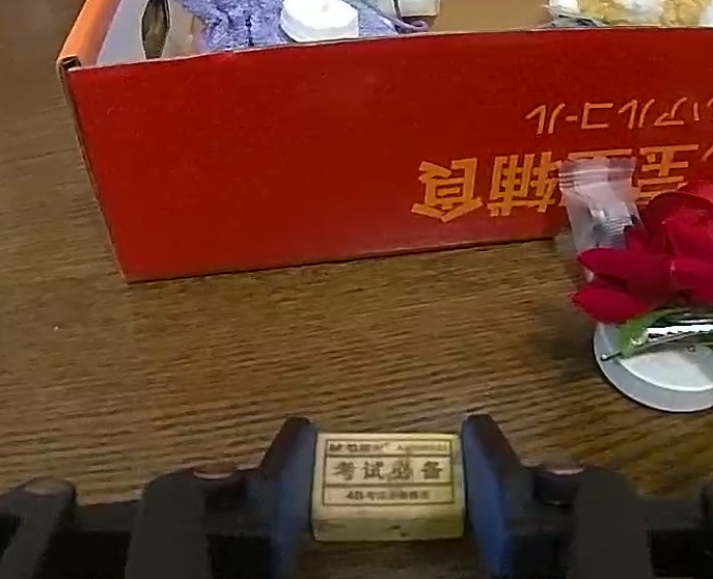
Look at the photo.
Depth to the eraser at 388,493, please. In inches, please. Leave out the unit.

5.3

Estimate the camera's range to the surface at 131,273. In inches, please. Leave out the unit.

8.7

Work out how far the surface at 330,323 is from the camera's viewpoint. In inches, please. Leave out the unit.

8.3

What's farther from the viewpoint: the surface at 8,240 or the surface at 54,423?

surface at 8,240

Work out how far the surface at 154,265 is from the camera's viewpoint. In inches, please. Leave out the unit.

8.7

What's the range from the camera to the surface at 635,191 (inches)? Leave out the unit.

8.7

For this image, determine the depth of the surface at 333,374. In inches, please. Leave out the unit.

7.8

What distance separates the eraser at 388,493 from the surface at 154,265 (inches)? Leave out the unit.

4.6

